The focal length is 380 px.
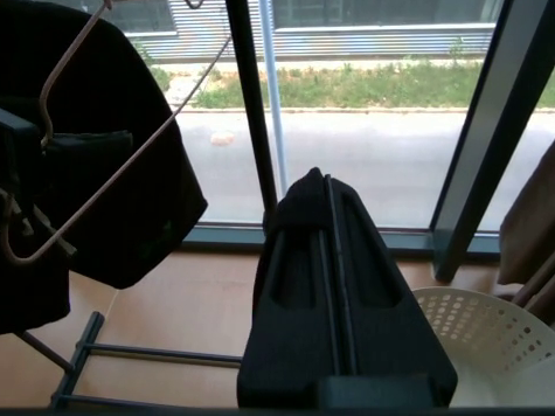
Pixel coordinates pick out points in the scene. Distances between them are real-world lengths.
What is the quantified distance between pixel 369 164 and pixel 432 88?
332mm

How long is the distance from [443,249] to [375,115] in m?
0.527

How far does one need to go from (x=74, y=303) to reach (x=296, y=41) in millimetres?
1142

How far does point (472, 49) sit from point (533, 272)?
2.427 ft

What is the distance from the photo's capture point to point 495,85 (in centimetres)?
89.1

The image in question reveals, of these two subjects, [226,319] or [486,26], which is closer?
[486,26]

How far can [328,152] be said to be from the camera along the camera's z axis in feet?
4.220

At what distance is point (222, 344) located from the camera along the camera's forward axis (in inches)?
47.02

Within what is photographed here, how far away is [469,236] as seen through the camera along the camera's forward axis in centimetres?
117.2

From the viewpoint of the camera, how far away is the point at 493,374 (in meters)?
1.016

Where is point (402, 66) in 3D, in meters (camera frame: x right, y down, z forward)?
(0.336, -0.382, 1.007)

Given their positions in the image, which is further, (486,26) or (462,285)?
(462,285)

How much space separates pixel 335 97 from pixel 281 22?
26.7cm

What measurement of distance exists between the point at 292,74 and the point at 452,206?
65.2 centimetres

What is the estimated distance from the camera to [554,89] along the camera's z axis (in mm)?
895

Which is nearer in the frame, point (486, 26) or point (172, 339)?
point (486, 26)

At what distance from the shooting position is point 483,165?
38.16 inches

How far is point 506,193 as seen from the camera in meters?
1.177

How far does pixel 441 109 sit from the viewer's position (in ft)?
3.541

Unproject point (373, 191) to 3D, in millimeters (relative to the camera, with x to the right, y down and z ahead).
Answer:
(351, -61, 1385)

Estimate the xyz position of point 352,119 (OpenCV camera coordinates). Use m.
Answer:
(0.231, -0.272, 1.167)
